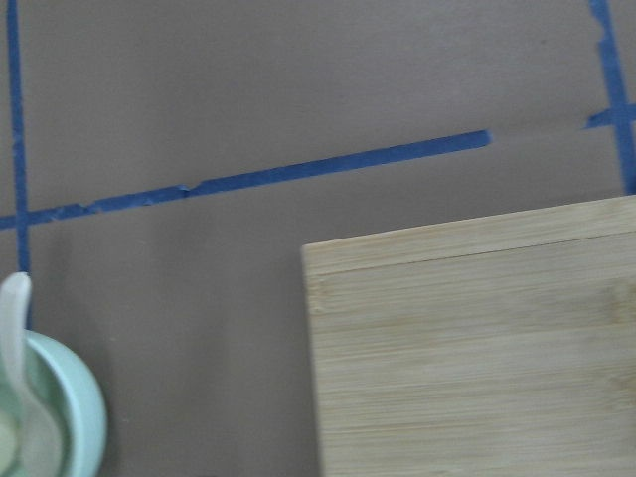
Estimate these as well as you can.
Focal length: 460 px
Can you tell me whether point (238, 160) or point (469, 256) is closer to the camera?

point (469, 256)

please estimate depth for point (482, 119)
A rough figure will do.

28 centimeters

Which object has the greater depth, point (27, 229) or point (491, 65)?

point (27, 229)

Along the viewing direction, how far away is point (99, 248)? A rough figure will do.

32 centimeters

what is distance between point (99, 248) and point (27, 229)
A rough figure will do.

6 centimeters

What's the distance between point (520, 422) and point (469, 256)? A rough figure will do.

9 centimeters

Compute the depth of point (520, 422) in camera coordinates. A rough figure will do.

25 centimeters

